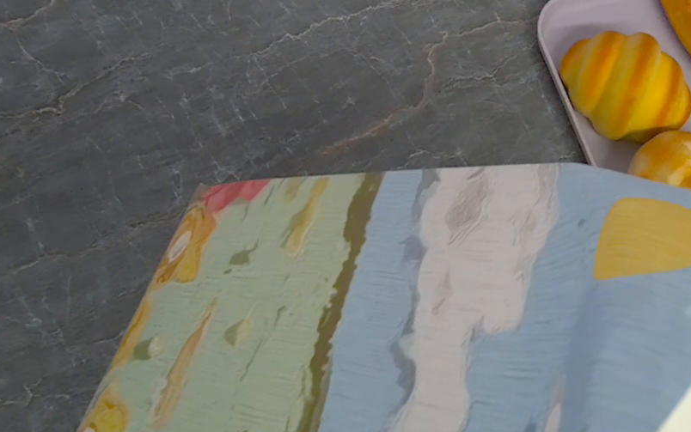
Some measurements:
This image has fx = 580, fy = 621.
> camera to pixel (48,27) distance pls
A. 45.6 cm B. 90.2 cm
A. 45.6 cm
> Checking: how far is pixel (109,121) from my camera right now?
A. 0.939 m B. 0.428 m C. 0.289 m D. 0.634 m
B. 0.428 m
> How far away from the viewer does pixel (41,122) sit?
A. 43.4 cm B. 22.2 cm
A. 43.4 cm
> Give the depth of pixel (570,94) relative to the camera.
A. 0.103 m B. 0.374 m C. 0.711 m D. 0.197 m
B. 0.374 m
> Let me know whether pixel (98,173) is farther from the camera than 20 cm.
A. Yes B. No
A. Yes
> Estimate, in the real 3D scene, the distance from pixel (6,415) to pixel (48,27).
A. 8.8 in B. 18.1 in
A. 8.8 in
